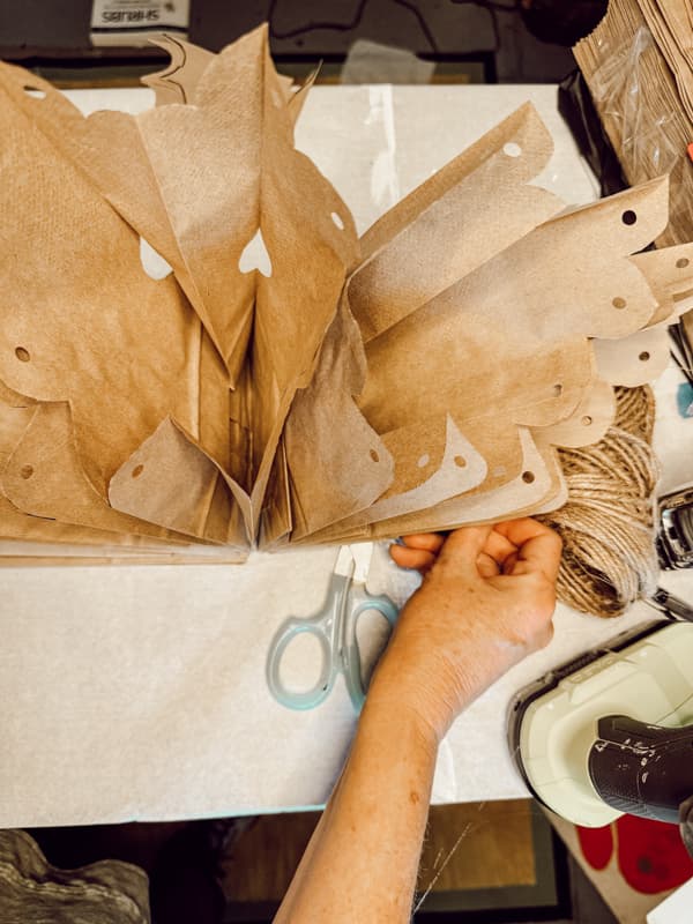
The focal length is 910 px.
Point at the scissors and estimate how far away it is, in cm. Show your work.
Location: (333, 633)
Opposite edges: (296, 708), (372, 546)
Span in the image = sqrt((372 - 296)**2 + (708 - 546)**2) = 179 px
True span ~ 13.9 cm
Distance from the camera = focal length * true span / span in the image = 910 * 13.9 / 179 = 70.7 cm
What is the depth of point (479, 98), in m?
0.796
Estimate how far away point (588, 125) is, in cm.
76.6
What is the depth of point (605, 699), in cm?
69.8
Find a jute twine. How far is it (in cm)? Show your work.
Location: (611, 513)
Opposite edges: (595, 615), (630, 388)
Span in the image = sqrt((630 - 595)**2 + (615 - 388)**2) = 230 px
True span ~ 17.0 cm
Distance from the camera = focal length * true span / span in the image = 910 * 17.0 / 230 = 67.3 cm
